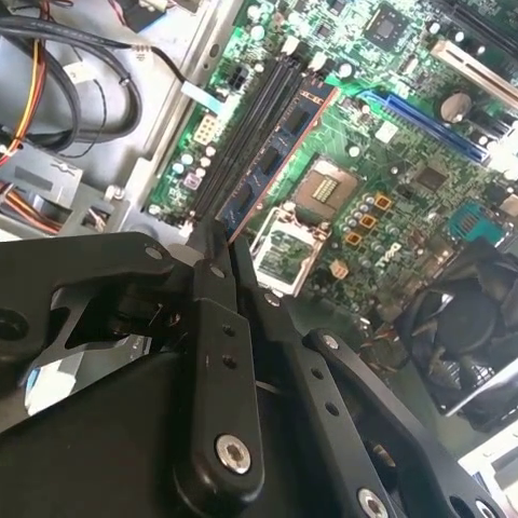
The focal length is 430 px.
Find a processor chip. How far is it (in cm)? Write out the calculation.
Location: (389, 24)
Opposite edges: (372, 18), (400, 37)
Apparent size = √((400 − 372)² + (37 − 18)²) = 34 px
True size ≈ 2.3 cm
Distance = focal length × true size / apparent size = 430 × 2.3 / 34 = 29.1 cm
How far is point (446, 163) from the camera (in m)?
0.32
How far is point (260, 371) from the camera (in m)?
0.10
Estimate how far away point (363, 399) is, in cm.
10.1
